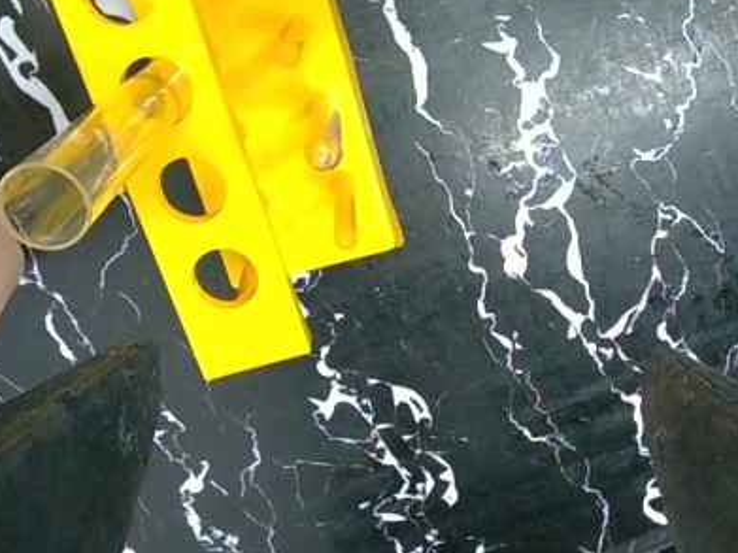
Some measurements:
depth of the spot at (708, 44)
About 34 cm.
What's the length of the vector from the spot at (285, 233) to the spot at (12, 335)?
About 14 cm.
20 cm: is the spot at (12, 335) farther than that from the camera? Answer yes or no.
Yes.
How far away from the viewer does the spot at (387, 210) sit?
About 35 cm.
